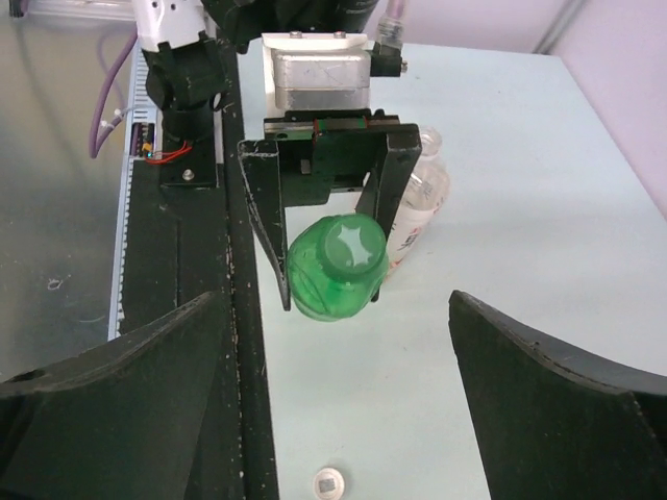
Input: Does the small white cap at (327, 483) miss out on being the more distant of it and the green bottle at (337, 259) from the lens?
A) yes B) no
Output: B)
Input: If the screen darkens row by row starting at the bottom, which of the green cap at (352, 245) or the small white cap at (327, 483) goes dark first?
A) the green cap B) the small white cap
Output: B)
